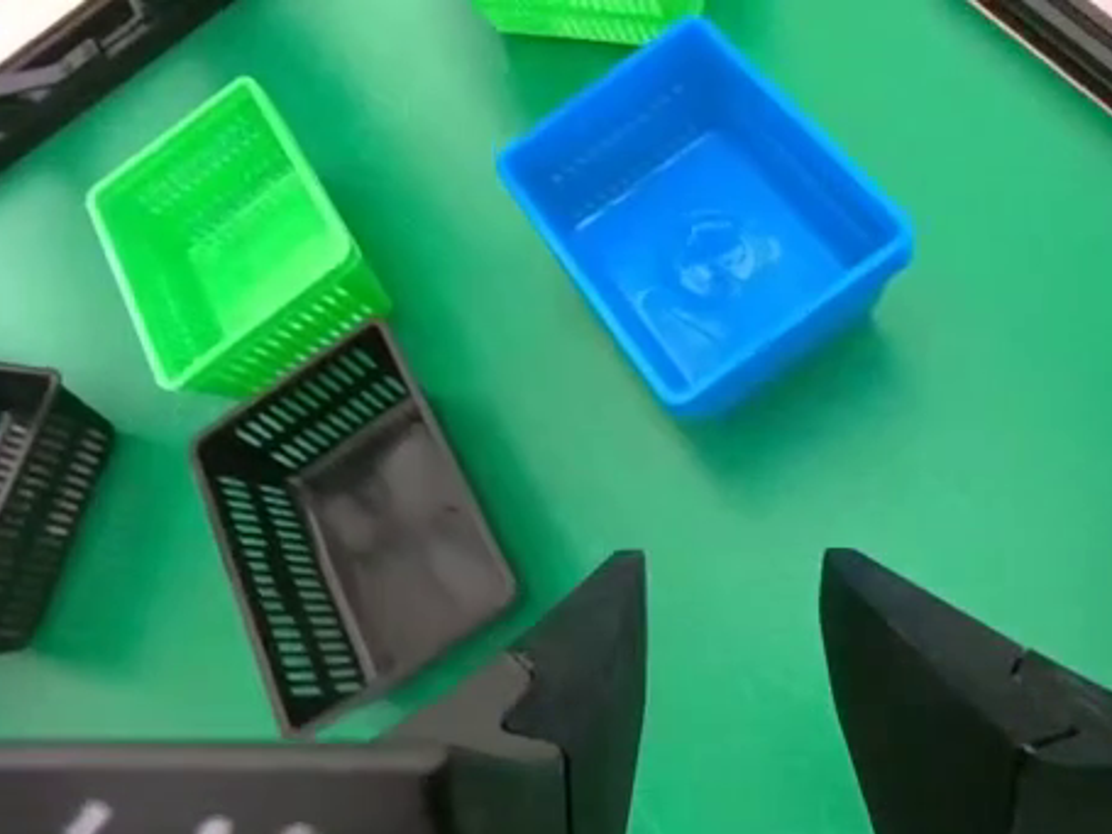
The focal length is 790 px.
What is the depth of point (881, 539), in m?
0.327
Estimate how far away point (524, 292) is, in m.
0.413
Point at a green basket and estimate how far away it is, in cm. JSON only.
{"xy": [248, 282], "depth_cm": 45.3}
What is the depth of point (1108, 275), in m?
0.339
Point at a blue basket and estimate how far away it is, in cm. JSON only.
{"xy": [731, 243], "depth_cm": 37.7}
